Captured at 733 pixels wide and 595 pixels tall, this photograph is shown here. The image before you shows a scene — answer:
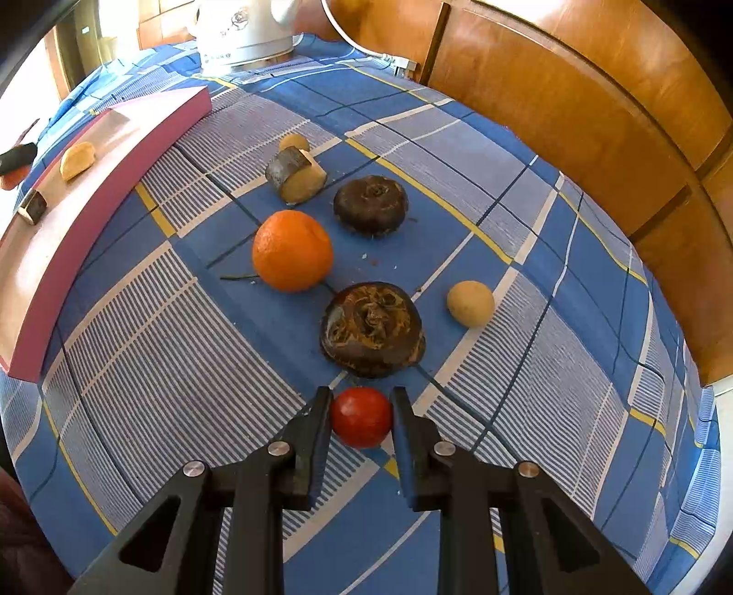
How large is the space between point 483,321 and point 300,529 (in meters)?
0.141

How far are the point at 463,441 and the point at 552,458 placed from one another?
0.236ft

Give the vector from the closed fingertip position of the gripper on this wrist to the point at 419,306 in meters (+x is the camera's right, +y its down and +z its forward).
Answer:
(0.032, -0.044, 0.026)

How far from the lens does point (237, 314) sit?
0.136m

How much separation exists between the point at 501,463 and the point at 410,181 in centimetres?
19.9

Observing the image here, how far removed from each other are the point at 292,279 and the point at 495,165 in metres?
0.231

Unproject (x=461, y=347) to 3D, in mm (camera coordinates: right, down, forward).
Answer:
(56, 15, 149)

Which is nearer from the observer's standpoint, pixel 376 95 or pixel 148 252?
pixel 148 252

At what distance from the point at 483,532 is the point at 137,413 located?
0.154 m

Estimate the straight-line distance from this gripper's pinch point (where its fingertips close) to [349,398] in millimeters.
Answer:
22

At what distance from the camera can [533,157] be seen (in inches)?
9.66

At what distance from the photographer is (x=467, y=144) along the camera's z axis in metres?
0.228

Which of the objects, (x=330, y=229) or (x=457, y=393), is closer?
(x=457, y=393)

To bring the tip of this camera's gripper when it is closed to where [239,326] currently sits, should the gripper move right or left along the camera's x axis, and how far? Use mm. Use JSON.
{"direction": "left", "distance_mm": 62}

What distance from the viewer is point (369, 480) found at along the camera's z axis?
116 millimetres

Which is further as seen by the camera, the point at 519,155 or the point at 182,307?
the point at 519,155

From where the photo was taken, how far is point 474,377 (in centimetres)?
14.4

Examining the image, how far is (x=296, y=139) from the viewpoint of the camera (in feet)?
0.554

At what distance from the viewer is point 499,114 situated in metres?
0.274

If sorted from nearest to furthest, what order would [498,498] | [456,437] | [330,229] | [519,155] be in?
[498,498], [456,437], [330,229], [519,155]

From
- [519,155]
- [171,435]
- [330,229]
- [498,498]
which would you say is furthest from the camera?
[519,155]

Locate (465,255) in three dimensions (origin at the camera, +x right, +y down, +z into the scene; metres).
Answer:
(0.069, -0.043, 0.174)

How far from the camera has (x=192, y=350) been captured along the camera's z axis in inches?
4.88

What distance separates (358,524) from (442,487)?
0.068 m

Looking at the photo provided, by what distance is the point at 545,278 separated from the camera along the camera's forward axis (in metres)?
0.179

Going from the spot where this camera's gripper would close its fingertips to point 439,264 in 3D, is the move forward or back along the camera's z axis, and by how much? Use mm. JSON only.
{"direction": "forward", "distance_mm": 39}

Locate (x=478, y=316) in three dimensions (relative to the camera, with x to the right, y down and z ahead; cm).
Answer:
(6.3, -0.2, 14.3)
